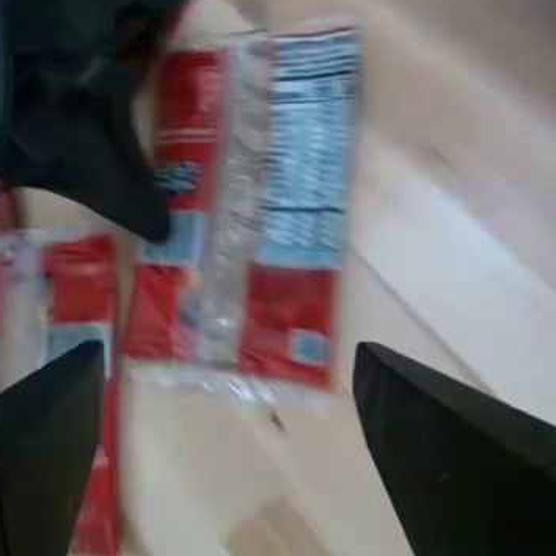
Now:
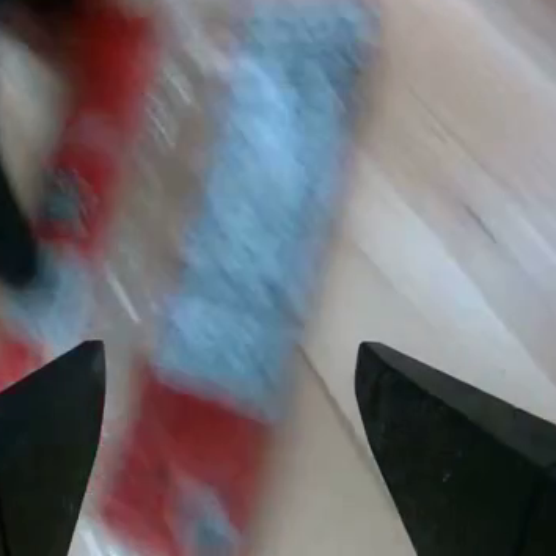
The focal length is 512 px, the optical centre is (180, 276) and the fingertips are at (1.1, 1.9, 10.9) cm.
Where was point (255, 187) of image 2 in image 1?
[304, 158]
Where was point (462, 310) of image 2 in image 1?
[454, 220]
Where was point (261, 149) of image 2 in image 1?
[301, 133]
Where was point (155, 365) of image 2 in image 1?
[258, 265]
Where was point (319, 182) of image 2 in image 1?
[341, 147]
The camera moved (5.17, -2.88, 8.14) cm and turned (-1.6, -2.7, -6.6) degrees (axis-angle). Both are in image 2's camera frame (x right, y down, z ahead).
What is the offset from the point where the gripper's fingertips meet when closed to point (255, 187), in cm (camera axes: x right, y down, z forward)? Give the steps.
In image 1: (304, 158)
Lens distortion: small
With the camera's turn undone = (304, 158) rotated by (1.6, 2.7, 6.6) degrees = (345, 158)
Shift in x = 345 - 255 = 90 px
Pixels from centre = 345 - 180 = 165 px
Depth = (focal length * move right - pixels from centre * move ahead) / shift = (512 * 5.17 - 165 * 8.14) / 90 = (2647.04 - 1343.1) / 90 = 1303.94 / 90 = 14.5 cm
Right of the camera = (x - centre x) * depth / focal length = (255 - 180) * 14.5 / 512 = 2.1 cm
Down from the camera = (y - centre y) * depth / focal length = (187 - 276) * 14.5 / 512 = -2.5 cm
From the fingertips = (right, down, depth) - fingertips = (2.1, -2.5, 14.5) - (1.1, 1.9, 10.9) = (1.0, -4.4, 3.6) cm
Between the fingers? no
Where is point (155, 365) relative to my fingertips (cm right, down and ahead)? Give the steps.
In image 1: (258, 265)
Lens distortion: small
With the camera's turn undone = (258, 265) rotated by (1.6, 2.7, 6.6) degrees = (284, 261)
Shift in x = 284 - 155 = 129 px
Pixels from centre = 284 - 180 = 104 px
Depth = (focal length * move right - pixels from centre * move ahead) / shift = (512 * 5.17 - 104 * 8.14) / 129 = (2647.04 - 846.56) / 129 = 1800.48 / 129 = 14.0 cm
Right of the camera = (x - centre x) * depth / focal length = (155 - 180) * 14.0 / 512 = -0.7 cm
Down from the camera = (y - centre y) * depth / focal length = (365 - 276) * 14.0 / 512 = 2.4 cm
From the fingertips = (right, down, depth) - fingertips = (-0.7, 2.4, 14.0) - (1.1, 1.9, 10.9) = (-1.8, 0.5, 3.1) cm
Between the fingers? no
